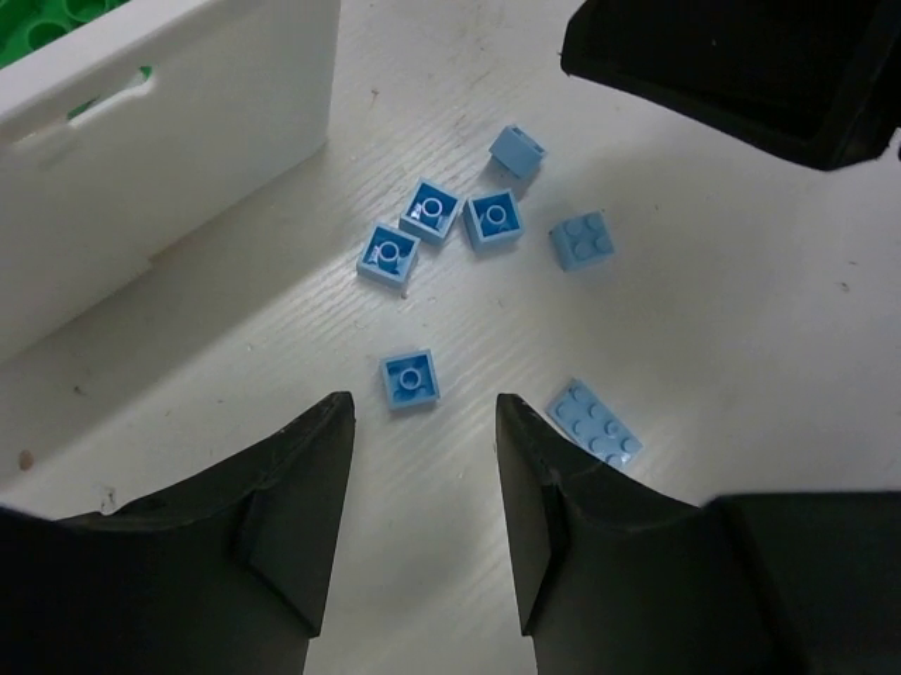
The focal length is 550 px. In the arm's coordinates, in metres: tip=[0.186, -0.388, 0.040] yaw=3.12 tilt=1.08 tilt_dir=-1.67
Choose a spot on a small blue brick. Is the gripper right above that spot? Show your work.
Small blue brick: pixel (408, 373)
Where the gripper would land: (422, 412)
Error right in the picture: about -0.004 m
Error up in the picture: about 0.012 m
Picture right, in the arm's axes = (cos(yaw), sin(yaw)) = (cos(3.12), sin(3.12)) = (-1.000, 0.022)
Picture up, in the arm's axes = (-sin(yaw), cos(yaw)) = (-0.022, -1.000)
Move = error right * picture right + error up * picture up = -0.004 * (-1.000, 0.022) + 0.012 * (-0.022, -1.000) = (0.004, -0.012) m
Target = tip + move = (0.186, -0.388) + (0.004, -0.012) = (0.190, -0.400) m
Distance to move = sqrt(0.004^2 + (-0.012)^2) = 0.013 m
Lined up (within 0.02 m)? 0.013 < 0.02, so yes
